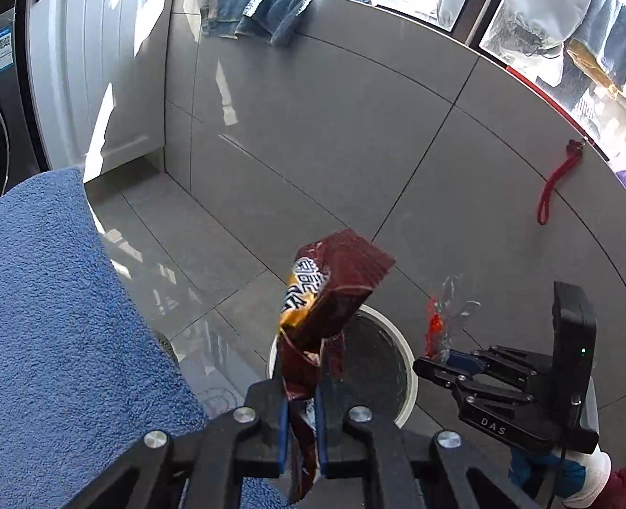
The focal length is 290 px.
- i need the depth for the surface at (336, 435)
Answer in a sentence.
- The distance from the camera to the surface at (336, 435) is 6.6 cm.
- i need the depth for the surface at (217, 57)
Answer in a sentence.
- The distance from the camera to the surface at (217, 57) is 52.9 cm.
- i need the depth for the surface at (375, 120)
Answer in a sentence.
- The distance from the camera to the surface at (375, 120) is 40.8 cm.
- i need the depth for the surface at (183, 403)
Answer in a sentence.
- The distance from the camera to the surface at (183, 403) is 15.6 cm.
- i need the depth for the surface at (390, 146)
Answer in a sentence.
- The distance from the camera to the surface at (390, 146) is 41.5 cm.
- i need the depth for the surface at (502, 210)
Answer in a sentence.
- The distance from the camera to the surface at (502, 210) is 34.3 cm.
